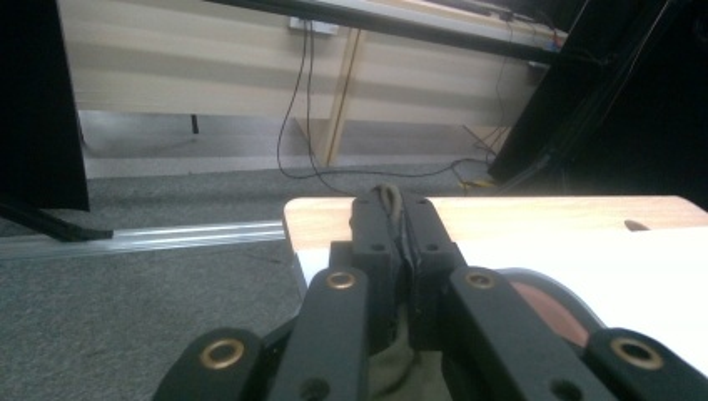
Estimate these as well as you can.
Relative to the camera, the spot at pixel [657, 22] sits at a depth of 47.7 inches.
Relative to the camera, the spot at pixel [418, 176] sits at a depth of 71.0 inches.
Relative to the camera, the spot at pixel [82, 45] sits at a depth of 40.0 inches.
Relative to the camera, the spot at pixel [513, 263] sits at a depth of 15.3 inches.
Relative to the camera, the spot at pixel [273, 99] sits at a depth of 52.5 inches.
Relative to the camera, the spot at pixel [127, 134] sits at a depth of 57.2 inches.
